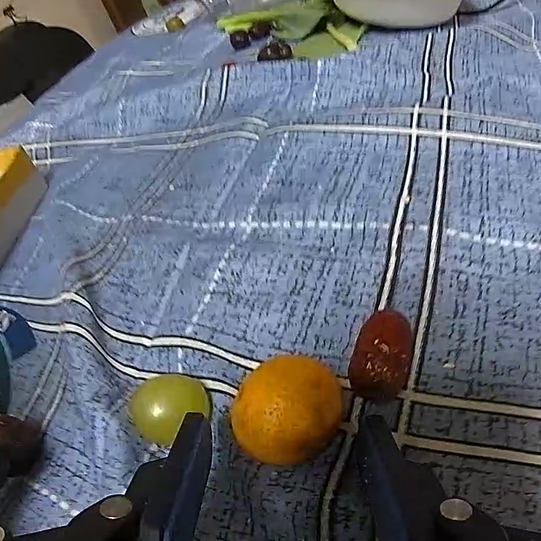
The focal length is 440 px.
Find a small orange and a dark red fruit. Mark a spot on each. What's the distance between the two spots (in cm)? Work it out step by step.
Small orange: at (285, 412), depth ≈ 11.0 cm
Dark red fruit: at (384, 348), depth ≈ 12.5 cm
Offset in the image plane ≈ 3.3 cm
Depth offset = 12.5 − 11.0 = 1.5 cm
Total distance = √(offset in the image plane² + depth offset²) = √(3.3² + 1.5²) = 3.6 cm
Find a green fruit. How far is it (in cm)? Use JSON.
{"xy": [163, 399], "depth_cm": 13.3}
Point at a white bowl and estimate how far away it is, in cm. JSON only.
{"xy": [372, 0], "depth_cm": 26.9}
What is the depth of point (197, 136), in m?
0.261
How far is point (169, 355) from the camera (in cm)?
16.4
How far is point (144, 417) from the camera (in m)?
0.133
